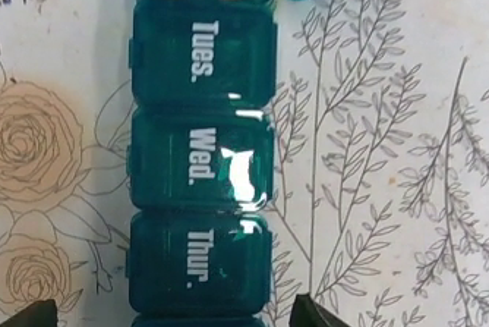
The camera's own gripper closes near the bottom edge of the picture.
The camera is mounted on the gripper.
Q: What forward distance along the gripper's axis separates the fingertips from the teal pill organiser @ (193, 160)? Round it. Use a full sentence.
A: The forward distance from the fingertips along the tool axis to the teal pill organiser @ (193, 160) is 4 cm.
